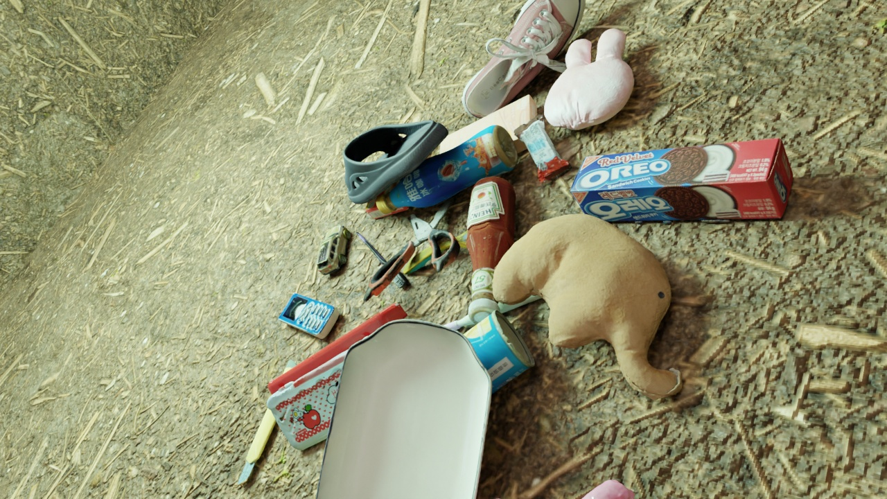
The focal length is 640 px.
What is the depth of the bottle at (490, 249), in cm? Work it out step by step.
Opposite edges: (489, 176), (489, 313)
Physical span ≈ 16.2 cm
Apparent span = 313 - 176 = 137 px
Distance from the camera = focal length · physical span / apparent span = 640 · 16.2 / 137 = 75.7 cm
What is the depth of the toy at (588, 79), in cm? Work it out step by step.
Opposite edges: (617, 28), (571, 130)
Physical span ≈ 14.5 cm
Apparent span = √((617 - 571)² + (130 - 28)²) = 112 px
Distance from the camera = focal length · physical span / apparent span = 640 · 14.5 / 112 = 82.9 cm
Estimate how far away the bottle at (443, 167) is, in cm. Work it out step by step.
Opposite edges: (368, 214), (513, 141)
Physical span ≈ 22.7 cm
Apparent span = √((513 - 368)² + (214 - 141)²) = 162 px
Distance from the camera = focal length · physical span / apparent span = 640 · 22.7 / 162 = 89.7 cm
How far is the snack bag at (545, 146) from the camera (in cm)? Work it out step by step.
Opposite edges: (524, 124), (553, 178)
Physical span ≈ 7.9 cm
Apparent span = √((553 - 524)² + (178 - 124)²) = 61 px
Distance from the camera = focal length · physical span / apparent span = 640 · 7.9 / 61 = 82.9 cm
